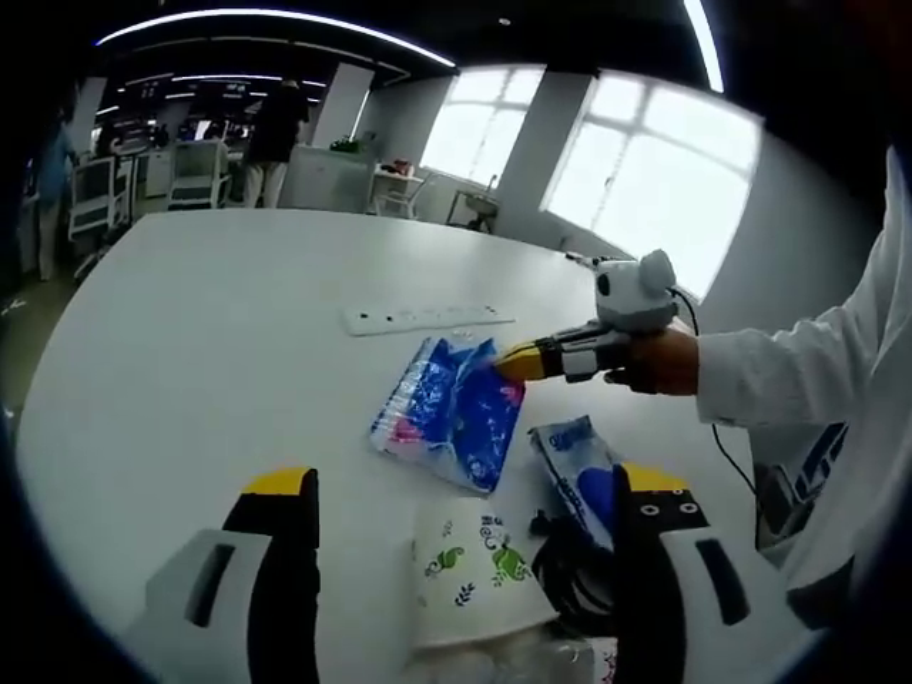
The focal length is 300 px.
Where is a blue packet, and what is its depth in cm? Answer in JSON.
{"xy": [448, 416], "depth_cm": 23.2}
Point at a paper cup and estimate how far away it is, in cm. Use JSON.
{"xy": [479, 592], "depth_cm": 9.7}
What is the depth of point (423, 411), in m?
0.233
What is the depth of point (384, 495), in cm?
18.2
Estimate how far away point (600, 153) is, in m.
2.164
